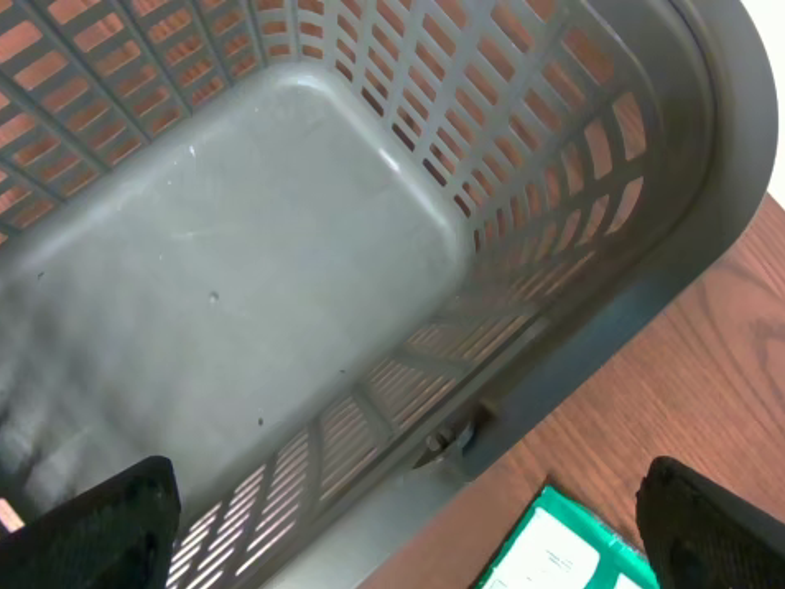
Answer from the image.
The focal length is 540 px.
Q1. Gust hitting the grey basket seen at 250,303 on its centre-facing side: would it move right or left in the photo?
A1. left

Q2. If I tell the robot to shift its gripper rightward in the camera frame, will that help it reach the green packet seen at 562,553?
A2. yes

